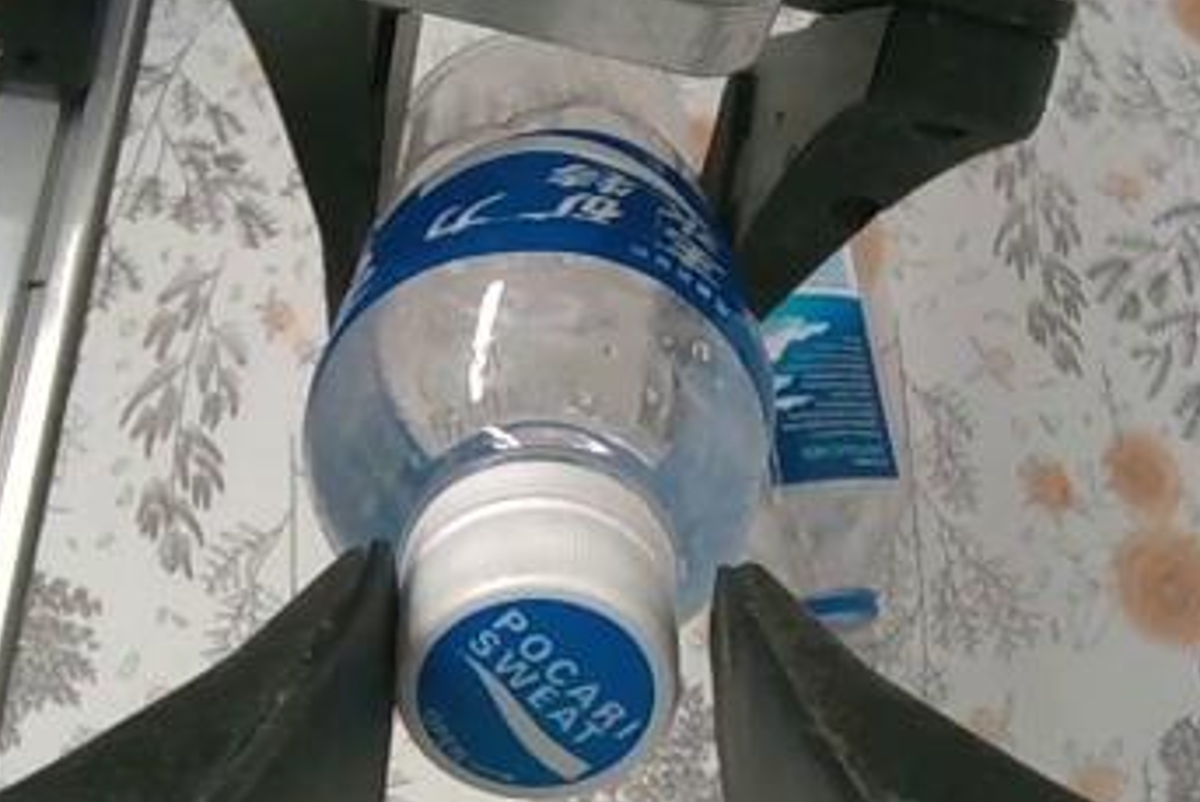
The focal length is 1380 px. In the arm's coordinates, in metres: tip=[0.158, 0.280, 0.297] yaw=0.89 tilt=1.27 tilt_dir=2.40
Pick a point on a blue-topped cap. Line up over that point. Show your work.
Blue-topped cap: pixel (530, 649)
Where the gripper would land: (554, 591)
Error right in the image ≈ -0.004 m
Error up in the image ≈ -0.008 m
Image right, in the arm's axes = (cos(yaw), sin(yaw)) = (cos(0.89), sin(0.89)) = (0.629, 0.777)
Image up, in the arm's axes = (-sin(yaw), cos(yaw)) = (-0.777, 0.629)
Move = error right × image right + error up × image up = -0.004 × (0.629, 0.777) + (-0.008) × (-0.777, 0.629) = (0.004, -0.008) m
Goal = tip + move = (0.158, 0.280) + (0.004, -0.008) = (0.162, 0.272) m
Distance to move = √(0.004² + (-0.008)²) = 0.009 m
Lined up to begin with (within 0.02 m)? 0.009 < 0.02, so yes
